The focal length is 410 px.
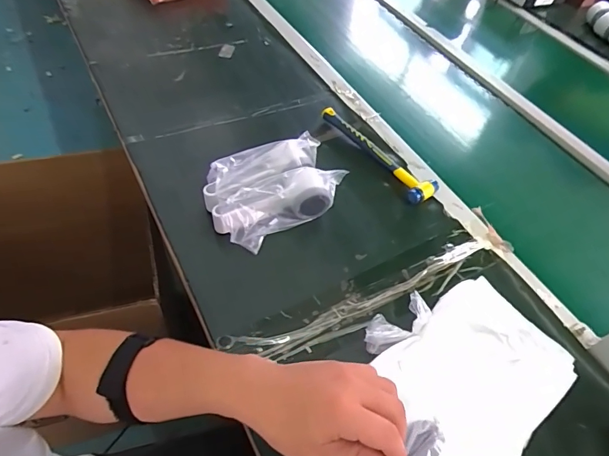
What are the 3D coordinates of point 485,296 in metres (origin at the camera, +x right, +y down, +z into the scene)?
(0.212, 0.080, 0.484)

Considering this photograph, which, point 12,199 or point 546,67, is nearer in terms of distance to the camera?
point 12,199

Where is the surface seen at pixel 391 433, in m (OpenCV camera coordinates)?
(0.063, 0.150, 0.303)

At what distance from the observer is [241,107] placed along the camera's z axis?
746 millimetres

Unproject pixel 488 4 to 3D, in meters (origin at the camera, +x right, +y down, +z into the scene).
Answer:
(0.535, -0.650, 1.205)

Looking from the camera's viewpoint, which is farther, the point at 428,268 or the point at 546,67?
the point at 546,67

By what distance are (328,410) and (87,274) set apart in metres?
0.842

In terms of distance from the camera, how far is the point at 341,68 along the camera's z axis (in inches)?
37.45

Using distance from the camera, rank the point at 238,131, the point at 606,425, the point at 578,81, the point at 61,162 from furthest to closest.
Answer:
1. the point at 578,81
2. the point at 61,162
3. the point at 238,131
4. the point at 606,425

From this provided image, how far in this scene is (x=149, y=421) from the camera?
36.8 cm

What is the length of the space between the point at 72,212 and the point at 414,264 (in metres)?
0.739

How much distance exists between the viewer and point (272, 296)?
20.86 inches

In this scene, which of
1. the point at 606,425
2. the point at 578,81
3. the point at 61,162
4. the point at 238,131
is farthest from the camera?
the point at 578,81

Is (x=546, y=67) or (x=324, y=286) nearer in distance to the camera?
(x=324, y=286)

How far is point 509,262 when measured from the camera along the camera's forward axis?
1.991 ft

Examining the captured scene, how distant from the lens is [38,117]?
1769 millimetres

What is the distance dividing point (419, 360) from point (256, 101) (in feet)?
1.753

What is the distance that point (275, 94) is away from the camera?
30.76 inches

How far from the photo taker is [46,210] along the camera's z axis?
88.2 centimetres

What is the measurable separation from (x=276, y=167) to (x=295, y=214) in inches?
2.87

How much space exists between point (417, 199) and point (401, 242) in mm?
85

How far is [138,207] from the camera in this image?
37.01 inches

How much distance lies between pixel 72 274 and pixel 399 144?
0.778 m
